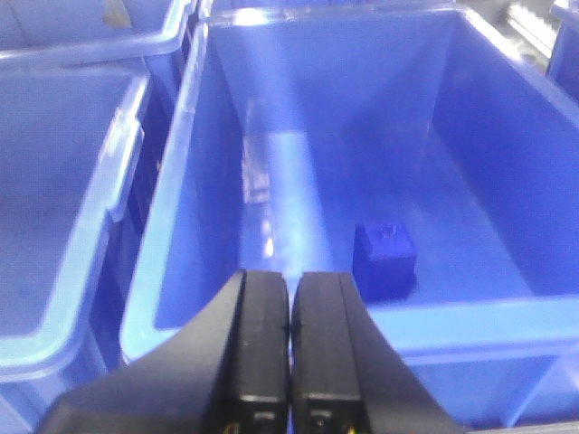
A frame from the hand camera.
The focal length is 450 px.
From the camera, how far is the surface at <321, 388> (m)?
0.074 meters
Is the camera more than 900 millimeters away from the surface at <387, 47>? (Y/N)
N
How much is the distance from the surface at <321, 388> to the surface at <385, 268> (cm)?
33.5 centimeters
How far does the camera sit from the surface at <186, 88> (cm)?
44.3 centimeters
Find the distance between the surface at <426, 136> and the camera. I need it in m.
0.648 meters
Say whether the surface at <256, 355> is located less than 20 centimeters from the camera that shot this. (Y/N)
Y
